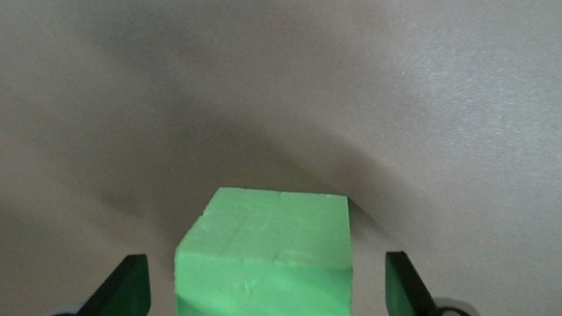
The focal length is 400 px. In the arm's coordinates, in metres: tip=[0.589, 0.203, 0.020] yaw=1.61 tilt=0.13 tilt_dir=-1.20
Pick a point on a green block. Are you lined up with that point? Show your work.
Green block: at (266, 275)
Where the gripper would land: (267, 257)
Error right in the image ≈ 0.007 m
Error up in the image ≈ 0.013 m (as if seen from straight overhead; perspective puts the point's pixel below the landing spot)
Image right, in the arm's axes = (cos(yaw), sin(yaw)) = (cos(1.61), sin(1.61)) = (-0.039, 0.999)
Image up, in the arm's axes = (-sin(yaw), cos(yaw)) = (-0.999, -0.039)
Move = error right · image right + error up · image up = 0.007 · (-0.039, 0.999) + 0.013 · (-0.999, -0.039) = (-0.013, 0.006) m
Target = tip + move = (0.589, 0.203) + (-0.013, 0.006) = (0.576, 0.209) m
Length of the move = √((-0.013)² + 0.006²) = 0.014 m
Lined up (within 0.02 m)? 0.014 < 0.02, so yes
